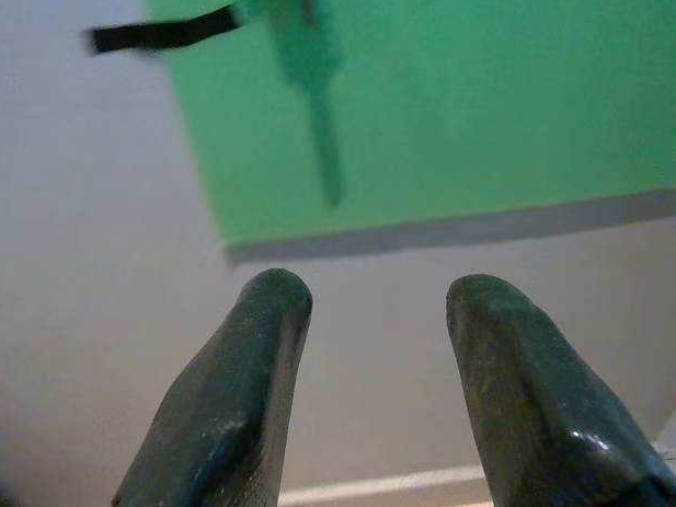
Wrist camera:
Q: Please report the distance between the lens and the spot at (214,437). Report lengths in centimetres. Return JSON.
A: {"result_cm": 5.6}
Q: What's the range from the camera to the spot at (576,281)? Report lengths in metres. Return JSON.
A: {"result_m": 0.439}
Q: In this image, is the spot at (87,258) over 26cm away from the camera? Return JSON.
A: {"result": true}
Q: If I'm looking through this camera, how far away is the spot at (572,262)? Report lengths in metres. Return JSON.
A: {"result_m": 0.421}
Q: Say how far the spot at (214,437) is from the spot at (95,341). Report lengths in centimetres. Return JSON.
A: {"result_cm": 46.0}
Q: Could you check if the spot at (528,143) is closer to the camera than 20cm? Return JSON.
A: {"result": false}
